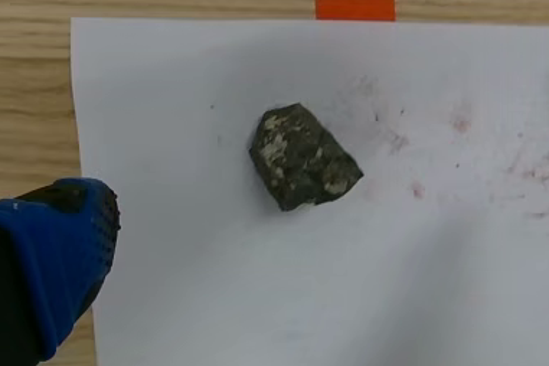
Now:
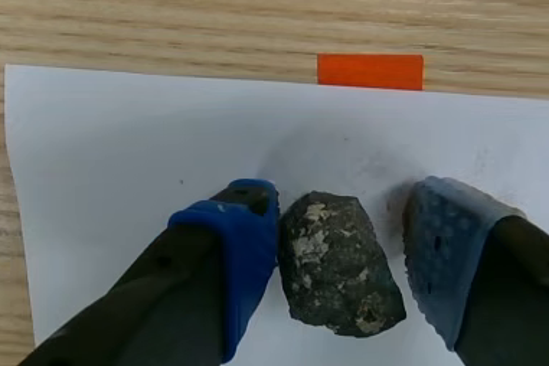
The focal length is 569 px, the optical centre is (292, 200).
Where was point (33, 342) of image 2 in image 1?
hidden
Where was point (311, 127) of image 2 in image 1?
[312, 55]
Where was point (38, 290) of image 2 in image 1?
hidden
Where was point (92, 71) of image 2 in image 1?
[140, 19]
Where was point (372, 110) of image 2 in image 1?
[358, 39]
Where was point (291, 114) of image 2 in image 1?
[296, 46]
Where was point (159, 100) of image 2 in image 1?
[193, 40]
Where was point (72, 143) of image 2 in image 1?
[123, 79]
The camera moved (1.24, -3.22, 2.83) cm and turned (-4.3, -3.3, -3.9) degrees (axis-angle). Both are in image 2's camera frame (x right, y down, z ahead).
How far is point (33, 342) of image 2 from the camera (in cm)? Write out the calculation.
Same point in image 1: hidden, so can't triangulate
Depth ≈ 13.1 cm
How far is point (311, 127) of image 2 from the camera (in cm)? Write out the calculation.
Same point in image 1: (312, 55)
Lens distortion: small
Without the rotation = (312, 55) rotated by (4.3, 3.3, 3.9) degrees = (357, 11)
Disparity in y = 11 - 127 = -116 px
Pixels from centre = 11 - 200 = -189 px
Depth = (focal length · move down - pixels from centre · move ahead) / disparity = (569 · (-3.22) - (-189) · 2.83) / (-116) = (-1832.18 - (-534.87)) / (-116) = -1297.31 / (-116) = 11.2 cm
